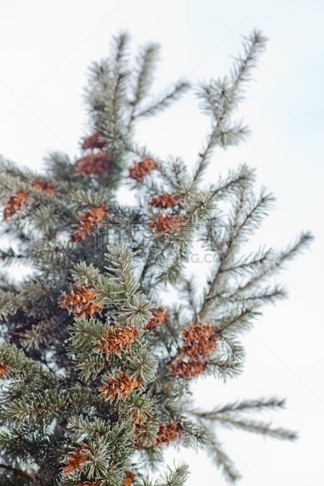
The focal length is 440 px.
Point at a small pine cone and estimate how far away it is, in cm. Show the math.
Location: (116, 340)
Edges: (93, 350), (138, 331)
Span in the image = sqrt((138 - 93)**2 + (350 - 331)**2) = 49 px
Physical span ~ 5.1 cm
Depth = focal length * physical span / span in the image = 440 * 5.1 / 49 = 45.8 cm
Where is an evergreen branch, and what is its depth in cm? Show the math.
Location: (241, 408)
Edges: (186, 410), (284, 401)
Span in the image = sqrt((284 - 186)**2 + (410 - 401)**2) = 98 px
Physical span ~ 15.1 cm
Depth = focal length * physical span / span in the image = 440 * 15.1 / 98 = 67.8 cm
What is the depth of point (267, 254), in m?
0.64
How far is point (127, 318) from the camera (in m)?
0.46
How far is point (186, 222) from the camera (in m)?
0.59
